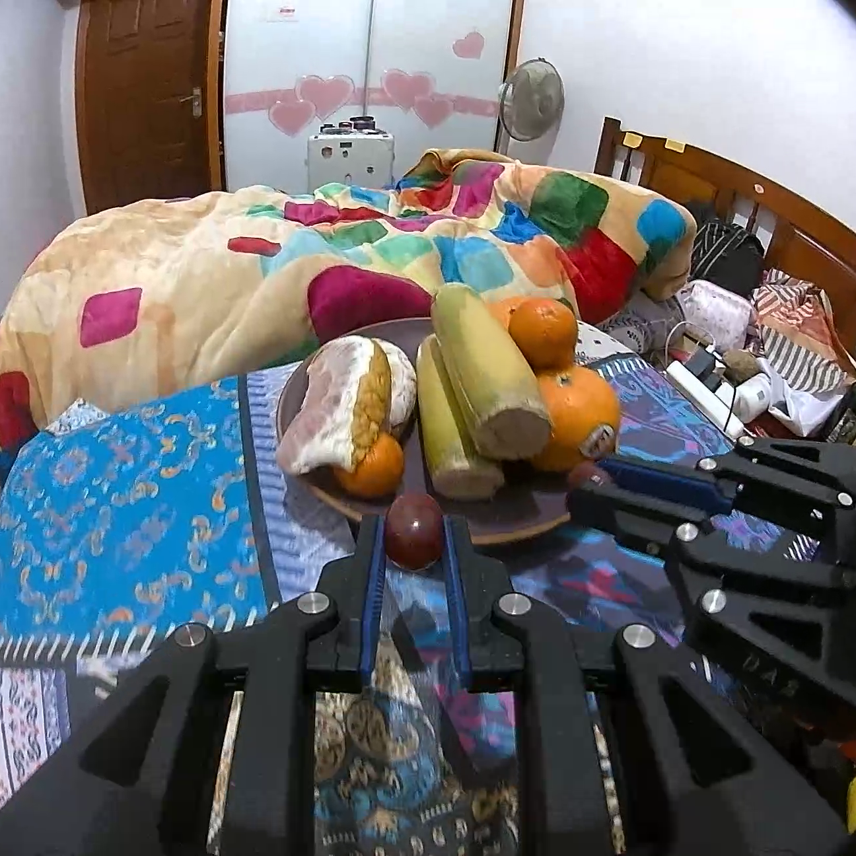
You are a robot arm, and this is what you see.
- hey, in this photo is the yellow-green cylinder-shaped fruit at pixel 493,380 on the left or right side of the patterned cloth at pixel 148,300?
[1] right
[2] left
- 1
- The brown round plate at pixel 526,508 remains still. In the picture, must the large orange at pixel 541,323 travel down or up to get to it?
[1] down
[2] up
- 1
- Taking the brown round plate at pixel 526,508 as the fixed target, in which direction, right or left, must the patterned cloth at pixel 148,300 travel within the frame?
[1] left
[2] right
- 2
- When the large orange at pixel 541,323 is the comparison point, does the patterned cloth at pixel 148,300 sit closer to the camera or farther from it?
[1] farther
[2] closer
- 1
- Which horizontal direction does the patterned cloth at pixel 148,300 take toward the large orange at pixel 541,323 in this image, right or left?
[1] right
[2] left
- 1
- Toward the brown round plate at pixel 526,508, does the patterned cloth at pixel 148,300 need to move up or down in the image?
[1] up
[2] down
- 2
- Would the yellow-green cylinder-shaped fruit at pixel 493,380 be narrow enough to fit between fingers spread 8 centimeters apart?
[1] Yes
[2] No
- 1
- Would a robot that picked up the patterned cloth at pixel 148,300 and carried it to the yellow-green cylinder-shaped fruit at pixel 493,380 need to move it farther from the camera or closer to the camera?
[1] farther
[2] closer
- 2
